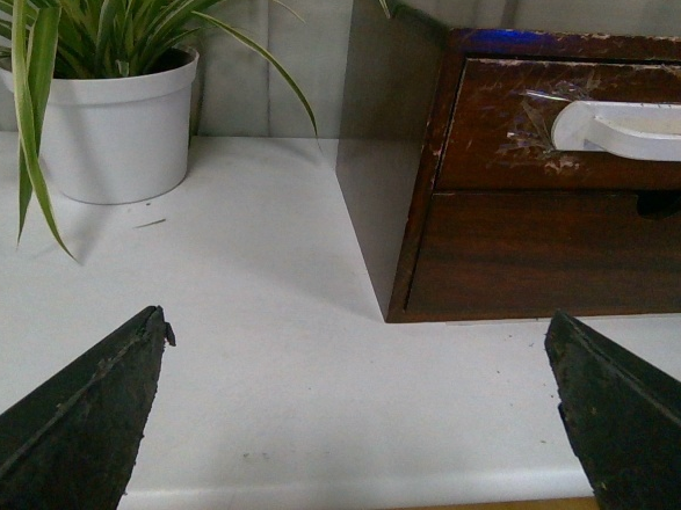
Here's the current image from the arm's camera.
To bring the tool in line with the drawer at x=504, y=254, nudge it right.
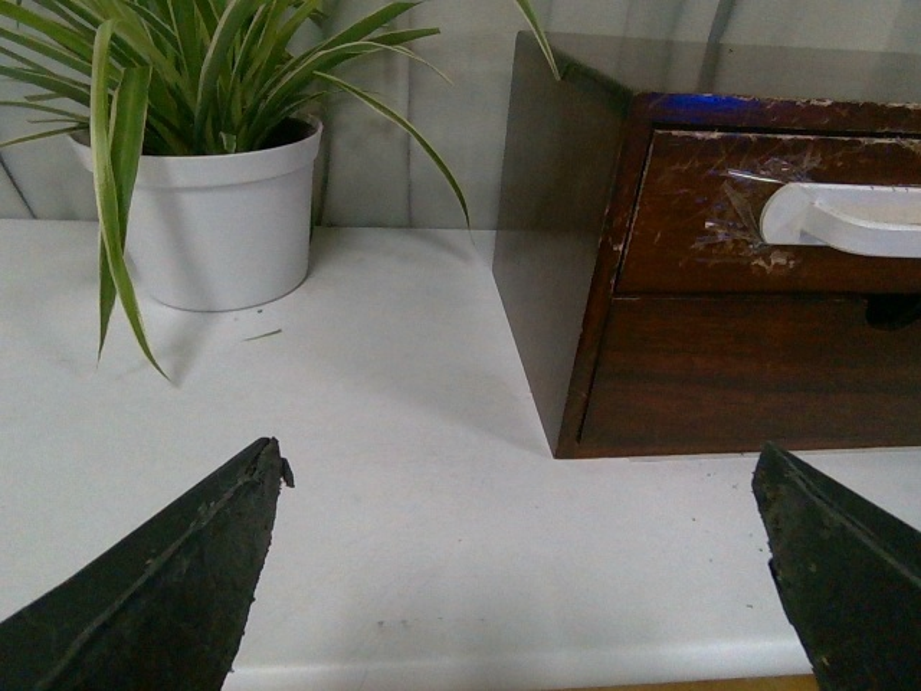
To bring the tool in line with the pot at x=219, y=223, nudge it left.
